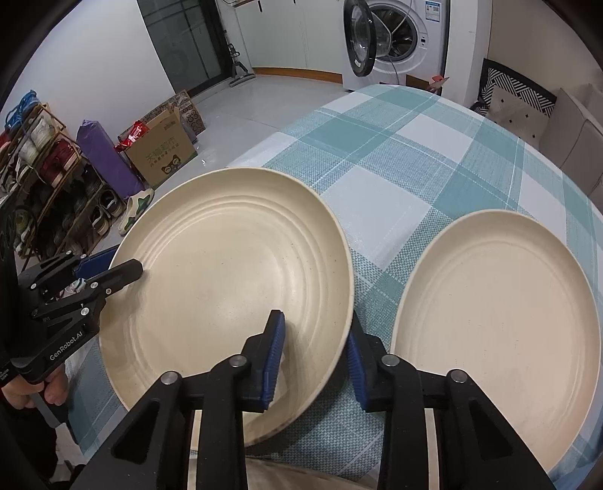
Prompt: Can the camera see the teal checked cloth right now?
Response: Yes.

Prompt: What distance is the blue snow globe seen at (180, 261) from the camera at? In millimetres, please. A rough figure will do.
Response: Not visible.

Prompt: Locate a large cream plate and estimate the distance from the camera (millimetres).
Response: (225, 271), 153mm

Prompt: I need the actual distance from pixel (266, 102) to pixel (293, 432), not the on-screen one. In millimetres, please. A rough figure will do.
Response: 1675mm.

